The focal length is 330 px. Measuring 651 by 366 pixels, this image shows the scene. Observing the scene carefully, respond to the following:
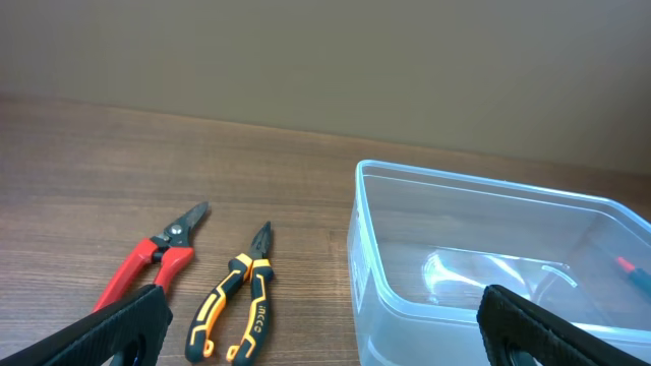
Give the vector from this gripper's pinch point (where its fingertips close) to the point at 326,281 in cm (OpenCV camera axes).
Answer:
(0.1, 6.3, 23.2)

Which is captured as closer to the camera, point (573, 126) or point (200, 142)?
point (200, 142)

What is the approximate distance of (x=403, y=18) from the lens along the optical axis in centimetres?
53.0

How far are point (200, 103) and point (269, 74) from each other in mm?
132

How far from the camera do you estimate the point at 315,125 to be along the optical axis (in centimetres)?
62.5

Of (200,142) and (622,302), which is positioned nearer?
(622,302)

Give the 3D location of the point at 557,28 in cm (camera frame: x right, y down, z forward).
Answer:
(40.0, -26.8, 56.3)

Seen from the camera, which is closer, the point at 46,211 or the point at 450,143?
the point at 46,211

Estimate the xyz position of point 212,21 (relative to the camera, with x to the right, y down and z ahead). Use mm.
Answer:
(-176, -251, 507)

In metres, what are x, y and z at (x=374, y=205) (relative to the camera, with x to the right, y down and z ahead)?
(0.053, 0.024, 0.362)

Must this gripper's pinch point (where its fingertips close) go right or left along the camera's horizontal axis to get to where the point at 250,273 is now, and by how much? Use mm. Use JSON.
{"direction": "left", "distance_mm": 69}

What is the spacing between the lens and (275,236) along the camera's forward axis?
14.50 inches

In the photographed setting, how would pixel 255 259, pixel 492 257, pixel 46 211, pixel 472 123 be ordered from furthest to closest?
pixel 472 123 → pixel 492 257 → pixel 46 211 → pixel 255 259

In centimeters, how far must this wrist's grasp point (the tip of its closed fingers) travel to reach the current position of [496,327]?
4.7

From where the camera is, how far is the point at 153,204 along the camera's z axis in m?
0.375

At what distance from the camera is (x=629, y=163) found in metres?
0.758

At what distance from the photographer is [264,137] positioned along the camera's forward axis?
572mm

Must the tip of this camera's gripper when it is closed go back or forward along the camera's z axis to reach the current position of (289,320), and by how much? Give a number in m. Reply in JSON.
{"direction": "forward", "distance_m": 0.188}

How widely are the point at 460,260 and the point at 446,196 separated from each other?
0.088m

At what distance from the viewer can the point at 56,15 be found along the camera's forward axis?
483 millimetres

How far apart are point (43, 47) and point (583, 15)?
879 mm

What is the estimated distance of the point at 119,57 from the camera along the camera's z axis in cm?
52.3

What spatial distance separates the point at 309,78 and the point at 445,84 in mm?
248

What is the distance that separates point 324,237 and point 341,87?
0.311 meters

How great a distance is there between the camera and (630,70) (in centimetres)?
62.3

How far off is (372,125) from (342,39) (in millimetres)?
170

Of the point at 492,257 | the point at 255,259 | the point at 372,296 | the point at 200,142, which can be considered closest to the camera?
the point at 372,296
